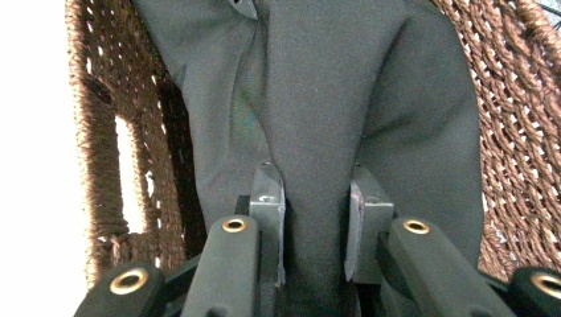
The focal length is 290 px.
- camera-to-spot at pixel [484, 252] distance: 230 mm.
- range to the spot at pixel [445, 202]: 105 mm.
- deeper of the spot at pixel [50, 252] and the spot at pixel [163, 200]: The spot at pixel [50, 252].
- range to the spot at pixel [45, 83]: 293 mm.
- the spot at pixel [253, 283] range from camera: 51 mm.
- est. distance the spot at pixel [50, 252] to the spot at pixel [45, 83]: 171 mm.
